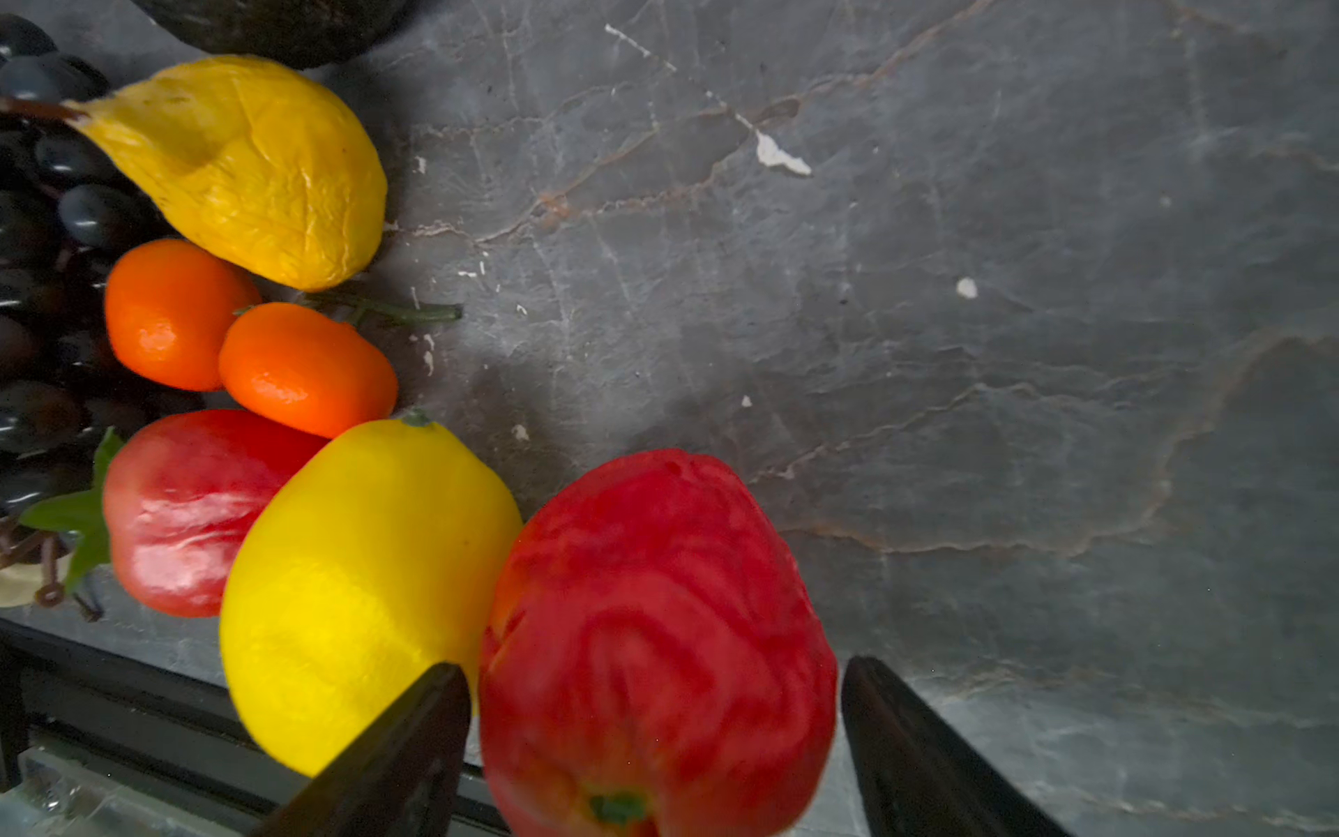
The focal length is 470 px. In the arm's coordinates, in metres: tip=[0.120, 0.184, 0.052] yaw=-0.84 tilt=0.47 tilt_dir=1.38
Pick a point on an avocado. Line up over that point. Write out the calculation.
Avocado: at (304, 33)
Going straight down, the gripper lands at: (649, 682)
Gap right in the image ≈ -0.098 m
Gap up in the image ≈ 0.141 m
Image right, in the arm's axes = (cos(yaw), sin(yaw)) = (cos(-0.84), sin(-0.84)) = (0.667, -0.745)
Image up, in the arm's axes = (-sin(yaw), cos(yaw)) = (0.745, 0.667)
Move = gap right × image right + gap up × image up = -0.098 × (0.667, -0.745) + 0.141 × (0.745, 0.667) = (0.040, 0.167) m
Target = tip + move = (0.120, 0.184) + (0.040, 0.167) = (0.160, 0.351) m
Length of the move = √(0.040² + 0.167²) = 0.172 m
Lined up before the move (within 0.02 m)? 0.172 ≥ 0.02, so no
